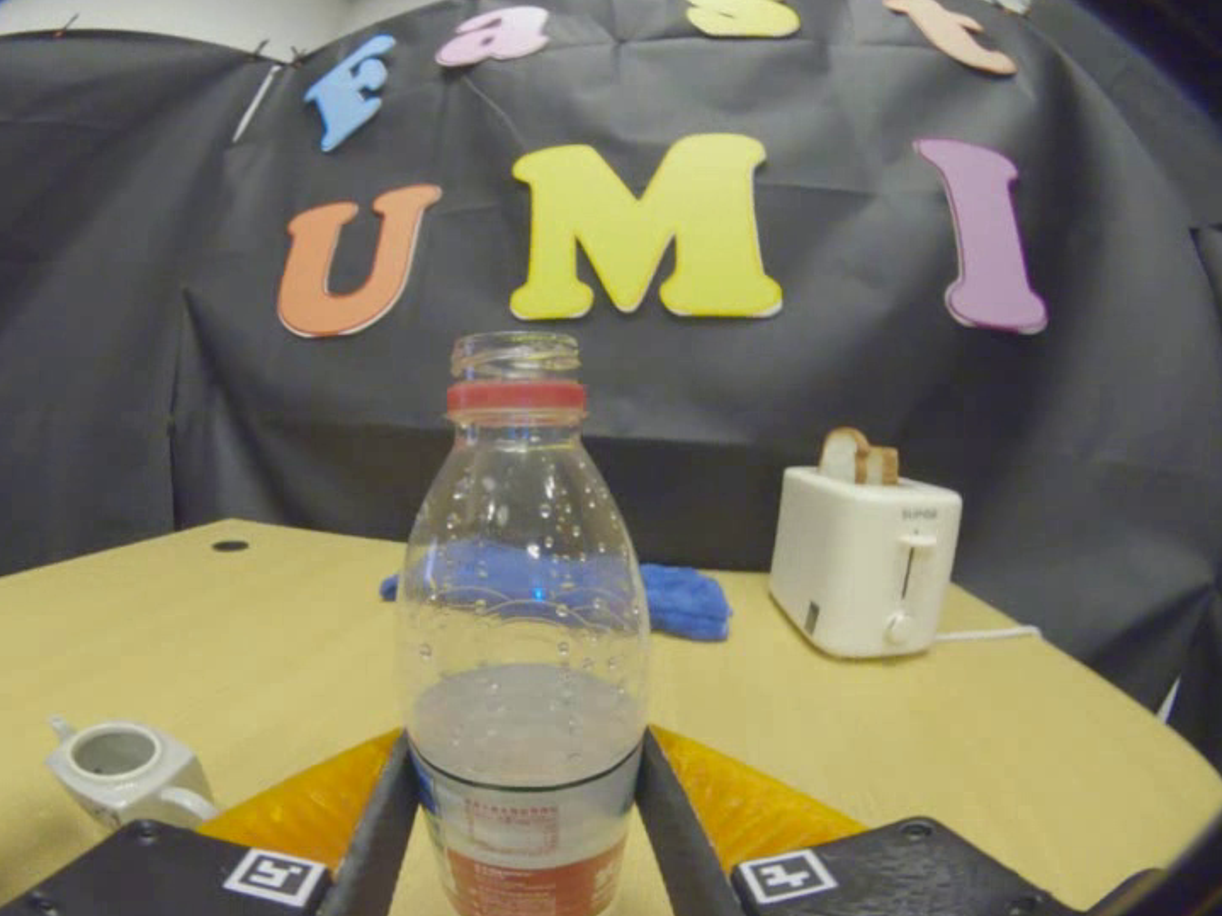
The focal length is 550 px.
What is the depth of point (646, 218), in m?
0.644
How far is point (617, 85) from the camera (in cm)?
64.9
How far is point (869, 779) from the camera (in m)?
0.231
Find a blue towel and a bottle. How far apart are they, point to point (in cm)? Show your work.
Blue towel: pixel (690, 612), depth ≈ 49.0 cm
Bottle: pixel (524, 609), depth ≈ 10.1 cm
Difference across the image ≈ 18.4 cm
Depth difference = 49.0 − 10.1 = 38.9 cm
Total distance = √(difference across the image² + depth difference²) = √(18.4² + 38.9²) = 43.0 cm
